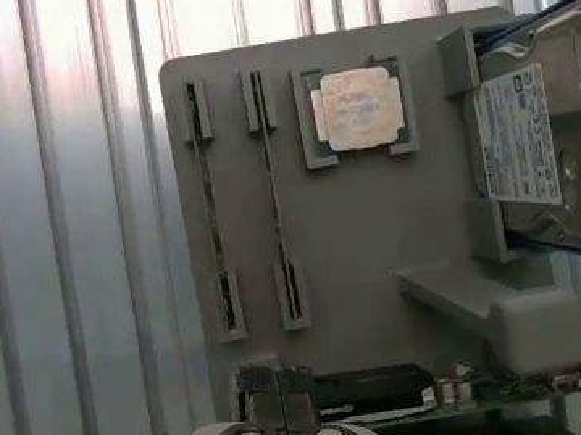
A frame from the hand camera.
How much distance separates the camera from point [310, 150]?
The depth is 355 mm.
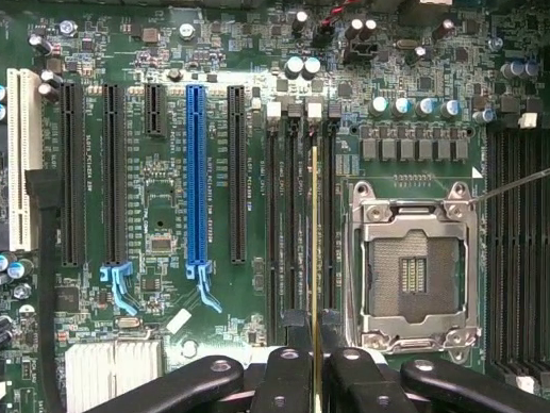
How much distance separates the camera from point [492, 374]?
The depth is 234 mm.
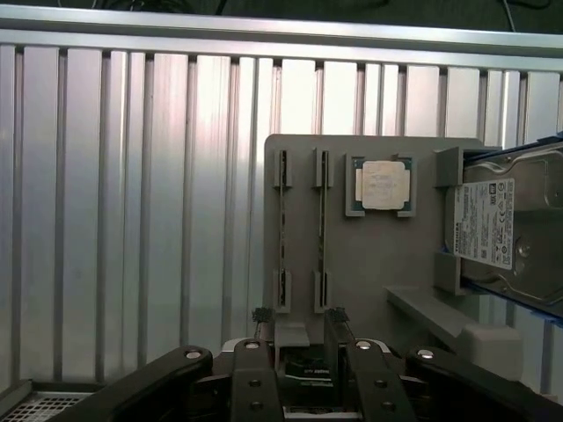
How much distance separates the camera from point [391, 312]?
The depth is 325 mm.
